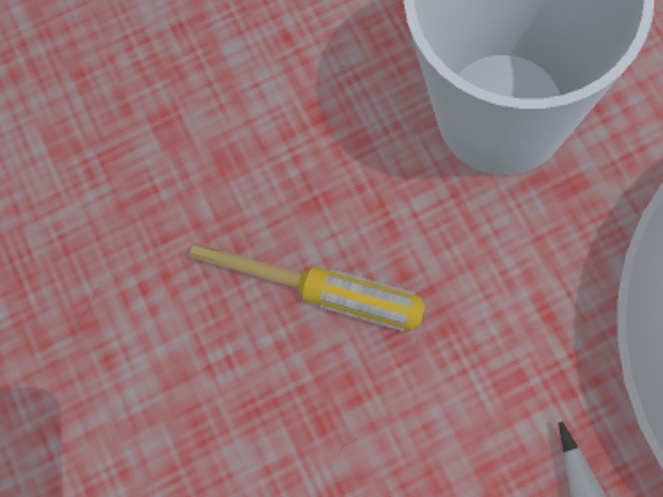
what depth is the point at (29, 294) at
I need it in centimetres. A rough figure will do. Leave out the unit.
37
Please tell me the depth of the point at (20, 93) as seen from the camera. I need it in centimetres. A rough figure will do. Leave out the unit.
39
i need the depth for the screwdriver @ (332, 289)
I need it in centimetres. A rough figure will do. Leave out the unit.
34
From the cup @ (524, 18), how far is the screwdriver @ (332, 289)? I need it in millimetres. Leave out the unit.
122
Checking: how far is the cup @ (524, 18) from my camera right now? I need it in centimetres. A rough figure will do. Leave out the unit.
34
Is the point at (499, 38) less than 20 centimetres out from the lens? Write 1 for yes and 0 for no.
0
